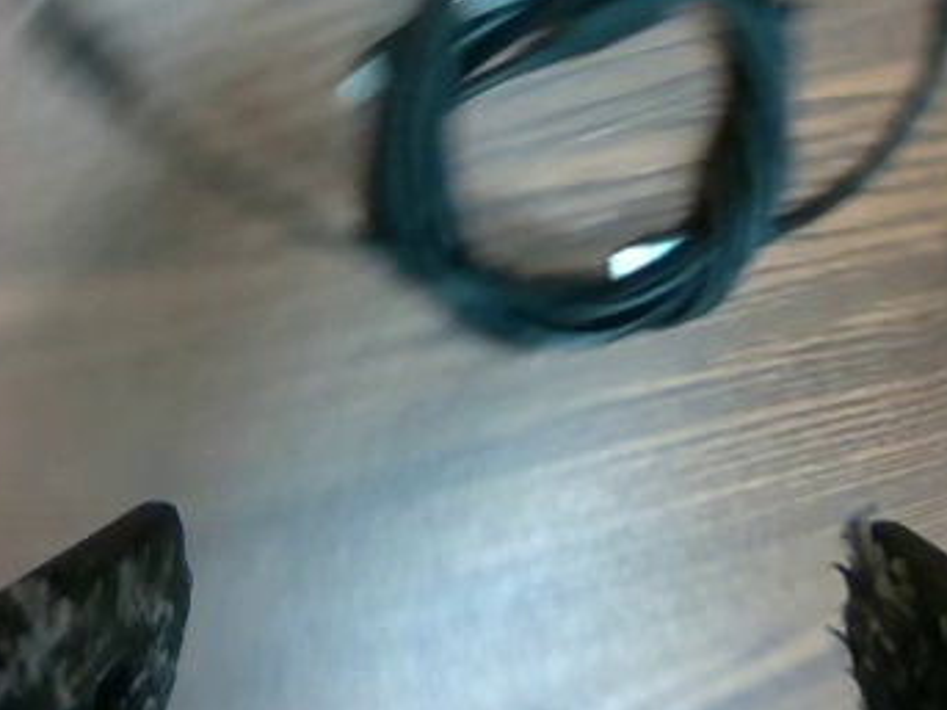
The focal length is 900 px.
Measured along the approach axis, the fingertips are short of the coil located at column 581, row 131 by 15 centimetres.
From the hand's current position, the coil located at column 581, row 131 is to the right.
